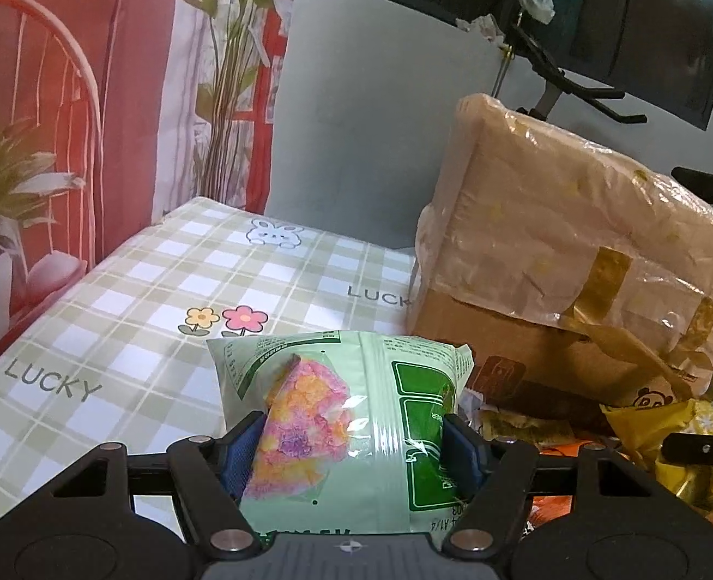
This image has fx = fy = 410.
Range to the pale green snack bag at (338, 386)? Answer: 12.7 centimetres
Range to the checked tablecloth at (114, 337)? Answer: 29.4 centimetres
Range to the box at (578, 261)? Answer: 24.5 centimetres
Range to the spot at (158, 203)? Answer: 52.5 centimetres
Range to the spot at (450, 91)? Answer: 143.7 centimetres
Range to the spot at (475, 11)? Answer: 140.2 centimetres
